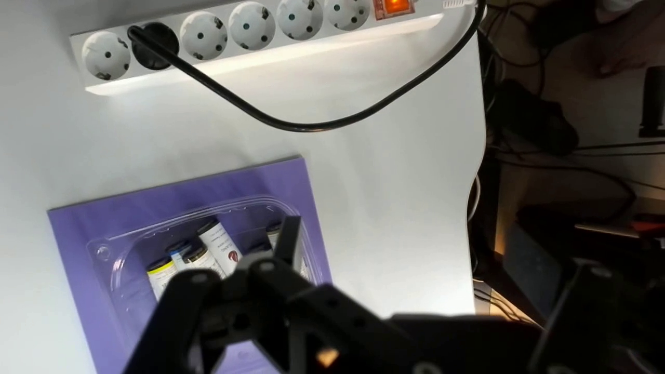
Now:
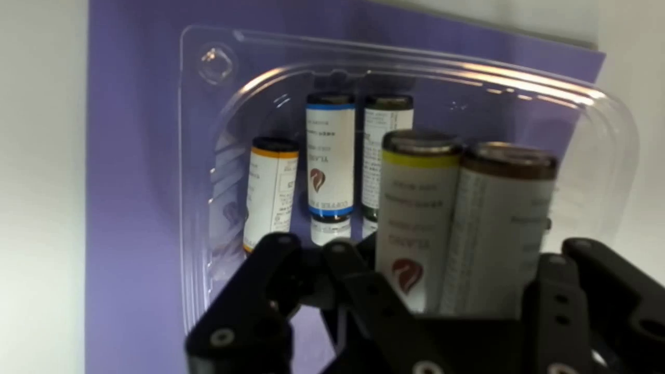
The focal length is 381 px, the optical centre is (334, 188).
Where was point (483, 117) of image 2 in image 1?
[264, 210]
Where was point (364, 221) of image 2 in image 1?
hidden
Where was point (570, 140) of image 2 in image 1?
[315, 202]
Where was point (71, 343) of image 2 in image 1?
out of view
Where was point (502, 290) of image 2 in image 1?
on the gripper
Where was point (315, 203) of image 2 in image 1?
hidden
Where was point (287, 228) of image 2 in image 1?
hidden
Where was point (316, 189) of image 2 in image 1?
hidden
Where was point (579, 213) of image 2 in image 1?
[345, 236]
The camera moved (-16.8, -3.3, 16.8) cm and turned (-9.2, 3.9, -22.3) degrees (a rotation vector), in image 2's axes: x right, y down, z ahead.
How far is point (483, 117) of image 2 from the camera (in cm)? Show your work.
Match in image 1: (264, 210)
Lens distortion: small
Corrected for the turn = (264, 210) rotated by (9.2, -3.9, 22.3) degrees = (245, 116)
Disparity in x = 245 - 483 = -238 px
Pixels from centre = 245 - 334 = -89 px
Depth = (focal length * move right - pixels from centre * move ahead) / disparity = (381 * (-16.8) - (-89) * 16.8) / (-238) = (-6400.8 - (-1495.2)) / (-238) = -4905.6 / (-238) = 20.6 cm
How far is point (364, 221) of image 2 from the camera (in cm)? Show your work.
Match in image 1: hidden, so can't triangulate
Estimated depth: about 20.4 cm
